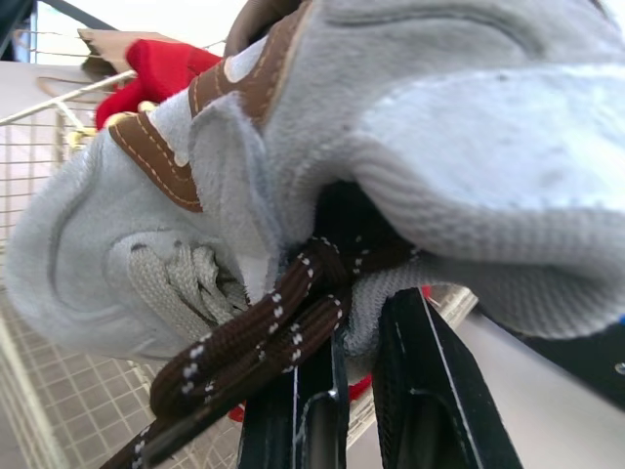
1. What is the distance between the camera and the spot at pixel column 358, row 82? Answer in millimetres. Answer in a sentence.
The distance from the camera to the spot at pixel column 358, row 82 is 57 millimetres.
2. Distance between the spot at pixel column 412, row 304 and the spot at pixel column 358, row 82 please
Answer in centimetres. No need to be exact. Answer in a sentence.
The spot at pixel column 358, row 82 lies at a distance from the spot at pixel column 412, row 304 of about 4 centimetres.
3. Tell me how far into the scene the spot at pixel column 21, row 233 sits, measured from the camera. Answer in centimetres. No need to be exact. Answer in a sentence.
The distance between the lens and the spot at pixel column 21, row 233 is 10 centimetres.
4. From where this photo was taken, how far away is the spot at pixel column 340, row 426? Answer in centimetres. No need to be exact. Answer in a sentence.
The camera is separated from the spot at pixel column 340, row 426 by 6 centimetres.
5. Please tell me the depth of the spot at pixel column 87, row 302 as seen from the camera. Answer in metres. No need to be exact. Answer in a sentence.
The spot at pixel column 87, row 302 sits 0.10 metres from the camera.
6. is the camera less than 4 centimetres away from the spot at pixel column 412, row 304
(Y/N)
N
